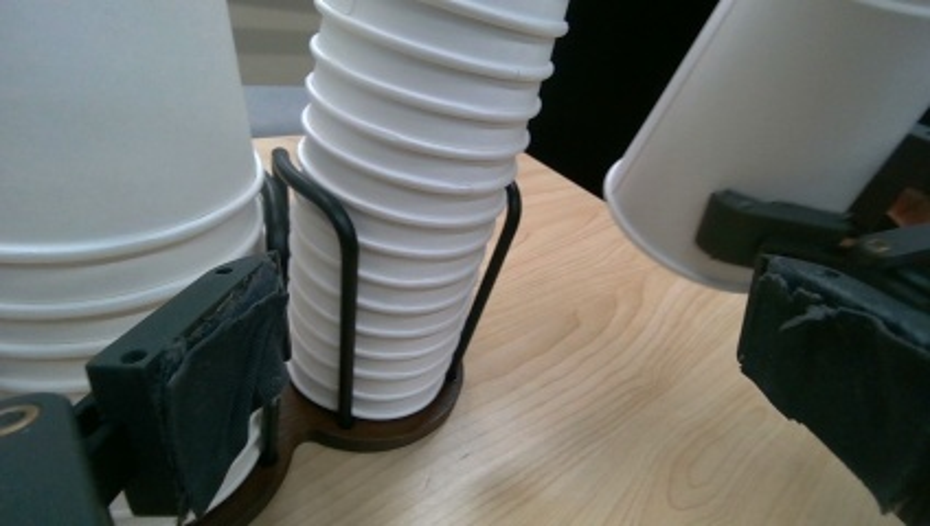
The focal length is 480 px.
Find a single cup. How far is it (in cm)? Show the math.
Position in the image: (790, 132)
Endpoints: (683, 60), (867, 179)
Span in the image = sqrt((867 - 683)^2 + (179 - 60)^2) = 219 px
Physical span ≈ 6.8 cm
Depth = focal length * physical span / span in the image = 480 * 6.8 / 219 = 14.9 cm
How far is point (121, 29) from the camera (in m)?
0.095
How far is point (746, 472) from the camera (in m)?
0.272
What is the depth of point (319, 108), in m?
0.164
